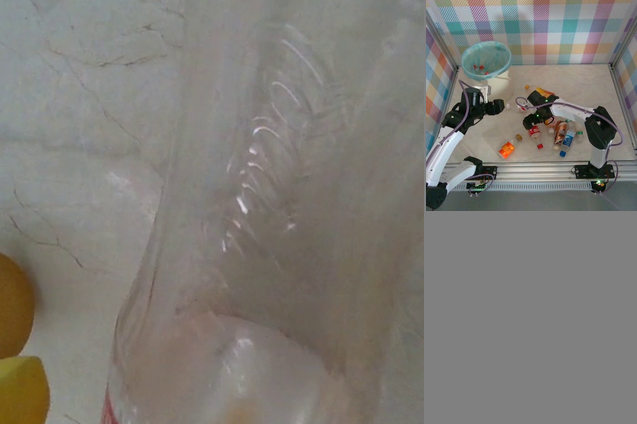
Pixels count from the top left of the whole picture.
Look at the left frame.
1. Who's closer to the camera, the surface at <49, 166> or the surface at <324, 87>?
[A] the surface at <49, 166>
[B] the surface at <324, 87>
B
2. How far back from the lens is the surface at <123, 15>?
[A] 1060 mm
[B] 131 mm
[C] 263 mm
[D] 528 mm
B
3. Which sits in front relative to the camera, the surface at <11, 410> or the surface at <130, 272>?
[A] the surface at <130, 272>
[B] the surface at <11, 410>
B
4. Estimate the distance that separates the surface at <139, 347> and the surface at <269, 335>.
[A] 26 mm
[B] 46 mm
B
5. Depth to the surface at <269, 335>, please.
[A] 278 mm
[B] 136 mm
B
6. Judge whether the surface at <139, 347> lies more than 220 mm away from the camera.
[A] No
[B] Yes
A
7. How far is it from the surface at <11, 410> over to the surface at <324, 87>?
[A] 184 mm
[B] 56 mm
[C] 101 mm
C
